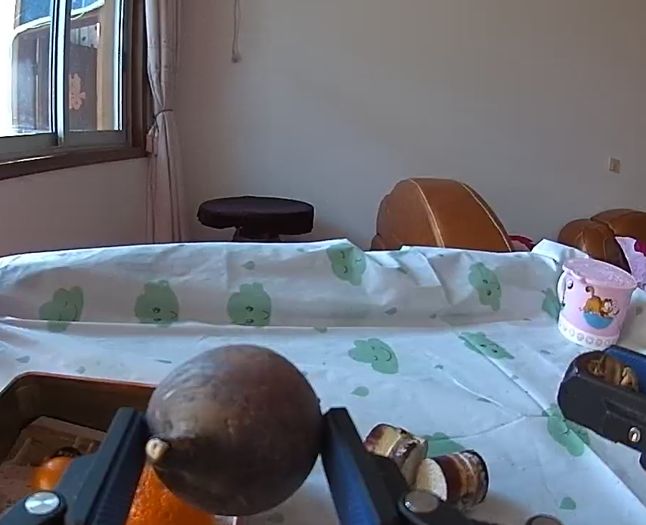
depth at pixel x=308, y=129 (m) = 2.5
pixel x=218, y=170 distance to camera (m) = 2.5
camera-to-pixel x=530, y=364 distance (m) = 0.4
farther from lens, pixel x=553, y=410 or pixel x=352, y=106 = pixel x=352, y=106
